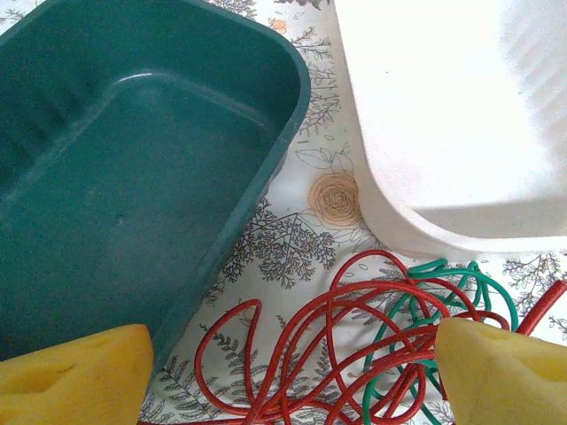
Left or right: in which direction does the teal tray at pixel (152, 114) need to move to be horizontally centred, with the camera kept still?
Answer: Right
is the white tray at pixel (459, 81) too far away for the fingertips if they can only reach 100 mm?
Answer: Yes
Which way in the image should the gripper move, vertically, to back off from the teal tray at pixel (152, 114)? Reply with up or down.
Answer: Down
